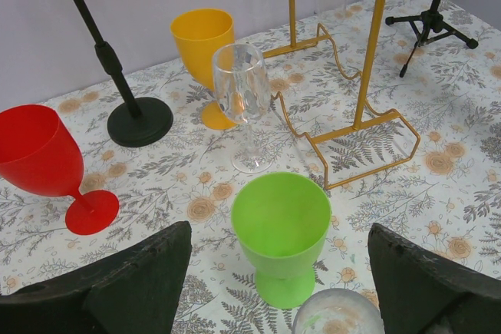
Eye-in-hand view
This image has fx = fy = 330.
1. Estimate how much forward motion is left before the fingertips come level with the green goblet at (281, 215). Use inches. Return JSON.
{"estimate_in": 4.5}
